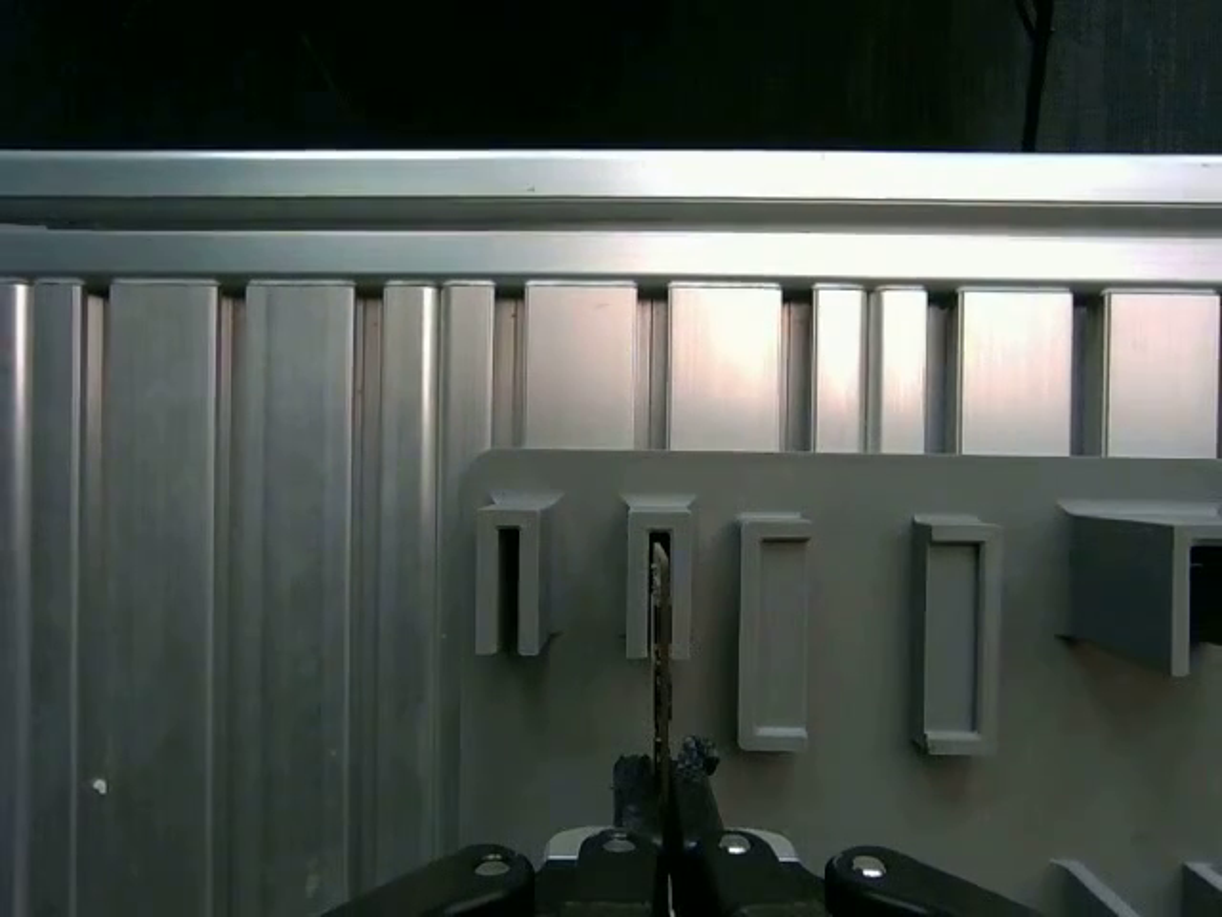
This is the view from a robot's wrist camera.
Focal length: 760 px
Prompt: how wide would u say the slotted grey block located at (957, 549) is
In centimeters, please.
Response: My estimate is 2 centimeters.

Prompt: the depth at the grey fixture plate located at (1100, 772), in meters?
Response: It's roughly 0.20 meters from the lens.

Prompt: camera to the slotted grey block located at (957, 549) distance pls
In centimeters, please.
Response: That's 19 centimeters.

